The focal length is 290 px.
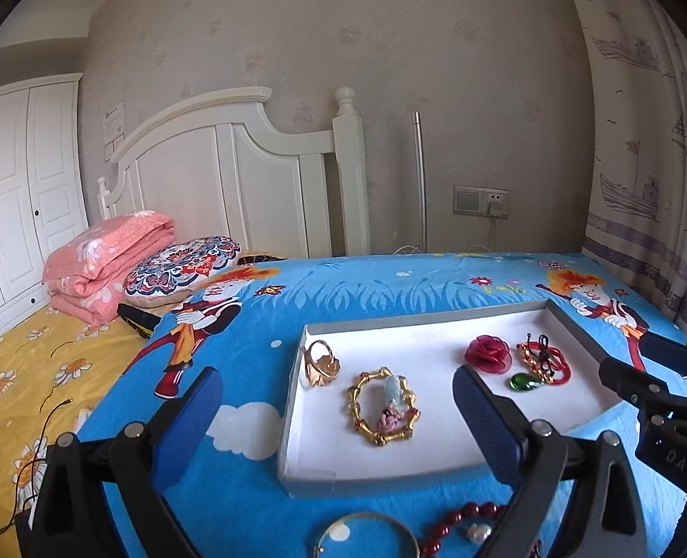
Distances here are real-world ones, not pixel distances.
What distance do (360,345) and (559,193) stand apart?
32.78 inches

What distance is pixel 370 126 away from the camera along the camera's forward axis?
78.1cm

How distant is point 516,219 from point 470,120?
327 mm

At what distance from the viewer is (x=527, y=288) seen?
381 millimetres

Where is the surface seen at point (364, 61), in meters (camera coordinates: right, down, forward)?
(0.069, -0.674, 0.698)

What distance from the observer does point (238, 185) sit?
931mm

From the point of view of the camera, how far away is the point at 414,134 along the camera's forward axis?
692mm

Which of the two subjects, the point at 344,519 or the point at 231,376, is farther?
the point at 231,376

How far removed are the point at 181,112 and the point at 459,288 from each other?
1.14 meters

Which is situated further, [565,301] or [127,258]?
[127,258]

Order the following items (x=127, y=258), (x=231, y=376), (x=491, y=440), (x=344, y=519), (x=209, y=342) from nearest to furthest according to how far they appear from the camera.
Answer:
(x=491, y=440)
(x=344, y=519)
(x=231, y=376)
(x=209, y=342)
(x=127, y=258)

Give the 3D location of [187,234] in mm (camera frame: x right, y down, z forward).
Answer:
(-663, -197, 1085)

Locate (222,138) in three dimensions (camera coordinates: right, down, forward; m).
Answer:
(-0.428, -0.508, 0.875)

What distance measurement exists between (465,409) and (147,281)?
75.2 cm

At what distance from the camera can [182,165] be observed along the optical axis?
38.01 inches

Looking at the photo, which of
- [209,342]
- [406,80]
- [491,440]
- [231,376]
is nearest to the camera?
[491,440]

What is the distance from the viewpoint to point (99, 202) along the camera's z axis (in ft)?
4.02

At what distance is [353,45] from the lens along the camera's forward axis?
2.237 ft

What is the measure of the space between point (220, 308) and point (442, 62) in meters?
0.87

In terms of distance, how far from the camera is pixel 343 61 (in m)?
0.71

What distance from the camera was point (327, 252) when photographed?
0.94 metres

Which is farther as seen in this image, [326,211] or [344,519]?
[326,211]

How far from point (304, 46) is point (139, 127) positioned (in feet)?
2.66
